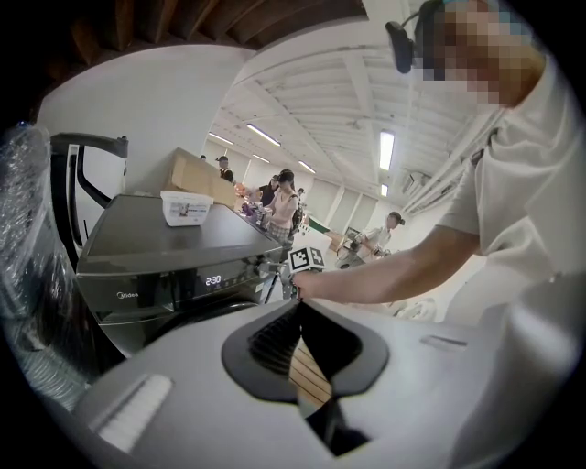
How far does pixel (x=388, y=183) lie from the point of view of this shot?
around 11 feet
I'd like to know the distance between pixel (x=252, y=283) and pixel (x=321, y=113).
around 9 feet
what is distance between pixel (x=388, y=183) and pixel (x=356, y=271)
around 14 feet
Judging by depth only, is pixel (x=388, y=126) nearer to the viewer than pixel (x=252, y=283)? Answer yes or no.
no
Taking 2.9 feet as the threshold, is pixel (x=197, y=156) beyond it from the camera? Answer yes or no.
yes
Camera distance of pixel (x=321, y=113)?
around 6 feet
